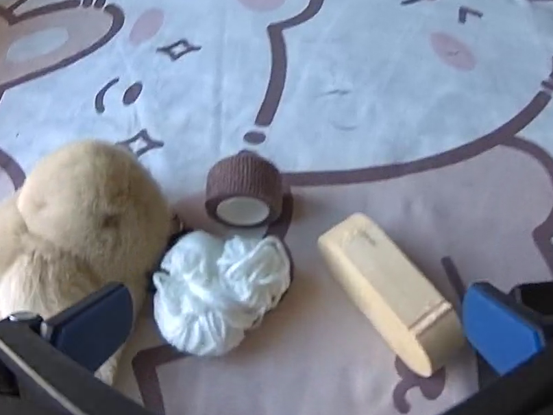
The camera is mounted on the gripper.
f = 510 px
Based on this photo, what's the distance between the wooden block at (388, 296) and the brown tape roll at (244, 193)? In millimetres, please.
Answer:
97 mm.
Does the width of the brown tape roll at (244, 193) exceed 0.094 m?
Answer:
Nope.
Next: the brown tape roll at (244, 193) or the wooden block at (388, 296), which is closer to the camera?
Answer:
The wooden block.
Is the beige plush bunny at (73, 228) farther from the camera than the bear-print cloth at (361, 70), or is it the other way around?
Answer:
The bear-print cloth.
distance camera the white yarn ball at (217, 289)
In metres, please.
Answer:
0.242 m.
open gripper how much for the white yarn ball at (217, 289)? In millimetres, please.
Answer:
65 mm.
